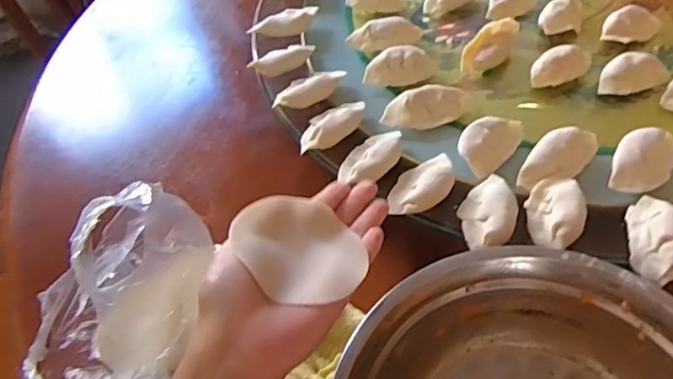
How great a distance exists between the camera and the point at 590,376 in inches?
14.70

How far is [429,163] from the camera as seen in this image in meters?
0.44

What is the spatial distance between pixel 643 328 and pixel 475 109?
0.746 ft

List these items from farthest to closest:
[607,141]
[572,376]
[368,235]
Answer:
[607,141]
[572,376]
[368,235]

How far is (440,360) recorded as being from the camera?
38.5cm

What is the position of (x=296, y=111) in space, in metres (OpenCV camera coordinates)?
(-0.037, -0.074, 0.513)

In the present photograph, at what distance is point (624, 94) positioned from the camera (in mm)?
475

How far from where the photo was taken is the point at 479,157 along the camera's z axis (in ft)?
1.43

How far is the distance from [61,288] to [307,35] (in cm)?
34.1

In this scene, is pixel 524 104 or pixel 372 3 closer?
pixel 524 104

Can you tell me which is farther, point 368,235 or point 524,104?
point 524,104

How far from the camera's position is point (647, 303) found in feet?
1.12

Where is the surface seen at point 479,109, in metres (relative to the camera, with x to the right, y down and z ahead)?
(0.131, -0.073, 0.487)

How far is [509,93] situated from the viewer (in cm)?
50.6

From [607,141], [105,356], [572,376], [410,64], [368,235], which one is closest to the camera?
[368,235]

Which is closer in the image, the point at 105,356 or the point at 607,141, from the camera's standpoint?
the point at 105,356

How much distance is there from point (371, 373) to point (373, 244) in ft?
0.28

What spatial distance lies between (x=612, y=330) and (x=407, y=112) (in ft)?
0.78

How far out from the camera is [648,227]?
0.38m

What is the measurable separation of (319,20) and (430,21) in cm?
12.2

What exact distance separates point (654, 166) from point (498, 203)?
13.7 cm

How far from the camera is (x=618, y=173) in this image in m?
0.41

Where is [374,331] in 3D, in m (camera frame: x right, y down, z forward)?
(0.025, 0.091, 0.348)
